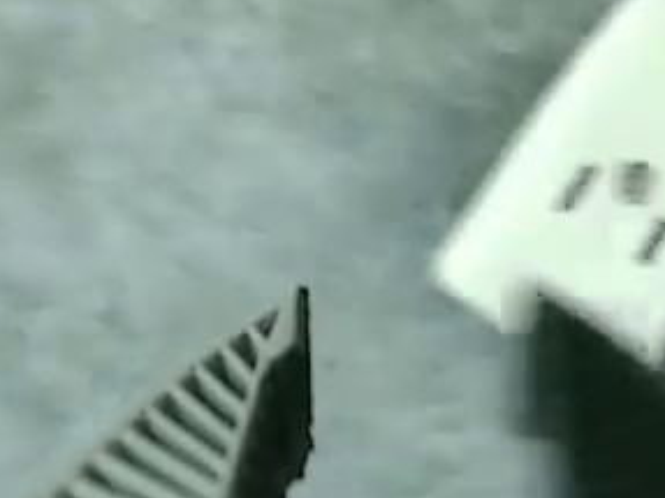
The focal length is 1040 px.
Find how much deeper the surface at (110, 357) is than the surface at (659, 218) in this image. Reply in plain English.
=> 3.4 cm more distance.
Checking: how far is the surface at (390, 193) from my camera right now? Reply in plain English.
=> Roughly 15.6 cm.
depth of the surface at (327, 496)
Reply in plain English.
=> Around 16.1 cm.
